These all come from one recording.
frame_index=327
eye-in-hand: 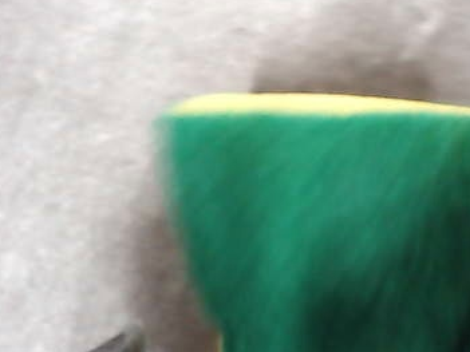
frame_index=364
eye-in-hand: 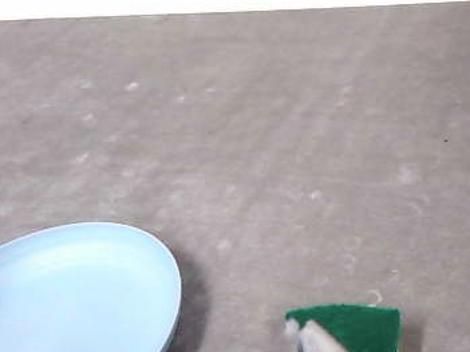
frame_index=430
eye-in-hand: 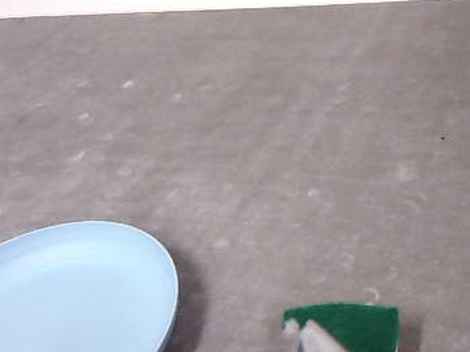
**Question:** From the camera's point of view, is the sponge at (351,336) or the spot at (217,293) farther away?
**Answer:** the spot at (217,293)

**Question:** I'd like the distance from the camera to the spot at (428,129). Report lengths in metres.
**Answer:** 0.508 m

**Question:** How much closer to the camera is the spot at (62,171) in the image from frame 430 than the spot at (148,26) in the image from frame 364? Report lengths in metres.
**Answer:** 0.266 m

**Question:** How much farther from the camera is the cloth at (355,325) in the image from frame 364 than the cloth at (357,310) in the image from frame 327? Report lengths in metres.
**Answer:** 0.225 m

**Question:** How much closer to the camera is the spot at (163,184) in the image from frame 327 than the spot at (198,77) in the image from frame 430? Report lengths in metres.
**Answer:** 0.550 m

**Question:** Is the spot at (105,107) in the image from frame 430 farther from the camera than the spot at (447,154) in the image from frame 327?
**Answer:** yes

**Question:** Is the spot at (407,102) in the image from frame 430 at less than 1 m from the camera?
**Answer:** yes

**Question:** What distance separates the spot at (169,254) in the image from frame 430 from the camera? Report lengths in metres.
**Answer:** 0.461 m

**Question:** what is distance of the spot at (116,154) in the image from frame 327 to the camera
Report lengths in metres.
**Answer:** 0.140 m

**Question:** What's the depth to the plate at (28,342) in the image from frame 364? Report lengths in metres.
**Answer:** 0.419 m

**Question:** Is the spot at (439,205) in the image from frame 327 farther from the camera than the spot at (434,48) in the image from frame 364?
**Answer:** no

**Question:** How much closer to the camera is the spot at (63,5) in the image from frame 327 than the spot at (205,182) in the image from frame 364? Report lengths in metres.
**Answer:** 0.385 m

